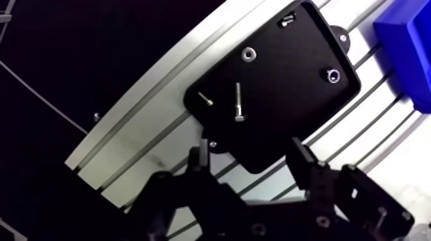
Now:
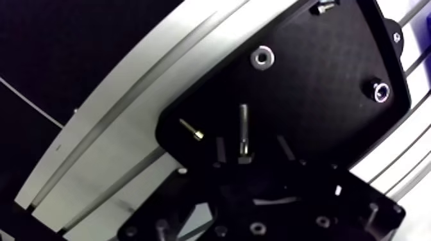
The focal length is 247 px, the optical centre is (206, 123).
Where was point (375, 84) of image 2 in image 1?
[328, 70]
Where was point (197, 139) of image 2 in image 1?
[208, 105]
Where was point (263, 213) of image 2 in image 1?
on the gripper
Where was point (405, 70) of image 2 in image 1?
[356, 61]
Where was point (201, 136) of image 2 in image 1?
[211, 103]
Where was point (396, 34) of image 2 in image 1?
[342, 36]
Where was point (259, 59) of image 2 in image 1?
[246, 55]
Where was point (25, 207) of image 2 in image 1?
[72, 169]
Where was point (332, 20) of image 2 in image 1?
[292, 30]
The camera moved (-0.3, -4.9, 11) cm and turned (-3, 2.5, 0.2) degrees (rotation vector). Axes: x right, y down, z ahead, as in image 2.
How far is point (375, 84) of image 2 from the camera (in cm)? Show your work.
Match in image 1: (328, 70)
Lens distortion: too large to triangulate
Depth ≈ 17.2 cm
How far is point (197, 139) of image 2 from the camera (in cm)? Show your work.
Match in image 1: (208, 105)
Lens distortion: small
Corrected for the turn = (208, 105) rotated by (3, -2.5, -0.2) degrees = (197, 92)
Disparity in y = 92 - 139 = -47 px
Pixels from centre = 92 - 123 = -31 px
Depth = (focal length * move down - pixels from centre * move ahead) / disparity = (247 * (-4.9) - (-31) * 11) / (-47) = (-1210.3 - (-341)) / (-47) = -869.3 / (-47) = 18.5 cm
